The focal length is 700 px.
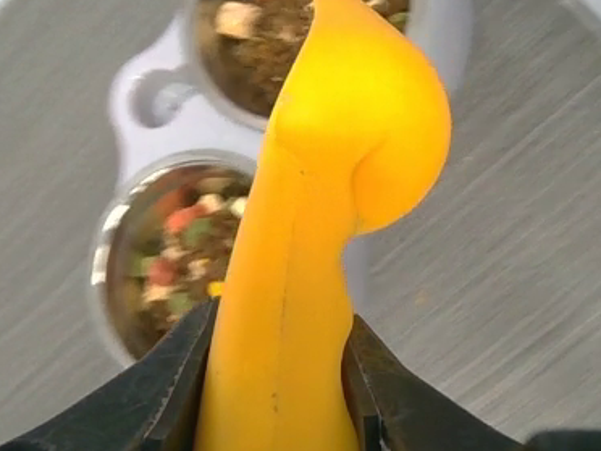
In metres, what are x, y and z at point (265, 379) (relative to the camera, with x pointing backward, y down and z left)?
(-0.105, 0.023, 0.005)

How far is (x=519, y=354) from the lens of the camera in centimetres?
35.7

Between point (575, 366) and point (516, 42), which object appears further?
point (516, 42)

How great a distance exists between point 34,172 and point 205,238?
0.556ft

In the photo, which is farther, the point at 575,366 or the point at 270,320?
the point at 575,366

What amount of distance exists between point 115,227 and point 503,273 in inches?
8.37

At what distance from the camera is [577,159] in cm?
35.8

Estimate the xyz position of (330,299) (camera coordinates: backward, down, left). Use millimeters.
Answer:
(-122, 13, -5)

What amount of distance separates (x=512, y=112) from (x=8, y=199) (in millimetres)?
337

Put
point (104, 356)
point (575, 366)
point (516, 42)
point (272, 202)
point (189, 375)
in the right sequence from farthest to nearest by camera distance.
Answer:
point (104, 356)
point (516, 42)
point (575, 366)
point (272, 202)
point (189, 375)

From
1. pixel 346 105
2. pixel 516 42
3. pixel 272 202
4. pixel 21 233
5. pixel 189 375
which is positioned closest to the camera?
pixel 189 375

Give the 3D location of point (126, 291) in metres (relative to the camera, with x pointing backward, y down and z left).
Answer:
(-0.398, 0.038, 0.100)

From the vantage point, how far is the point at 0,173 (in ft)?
1.60

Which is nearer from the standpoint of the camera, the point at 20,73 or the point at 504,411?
the point at 504,411

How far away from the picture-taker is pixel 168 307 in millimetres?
391

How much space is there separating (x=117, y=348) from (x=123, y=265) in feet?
0.16

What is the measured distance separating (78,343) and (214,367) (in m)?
0.37

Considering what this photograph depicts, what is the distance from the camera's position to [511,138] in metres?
0.37

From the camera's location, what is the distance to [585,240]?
352 mm

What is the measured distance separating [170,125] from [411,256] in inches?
5.89

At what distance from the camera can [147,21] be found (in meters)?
0.46

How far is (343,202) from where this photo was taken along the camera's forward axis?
14.9 cm

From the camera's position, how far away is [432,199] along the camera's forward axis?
0.38 meters
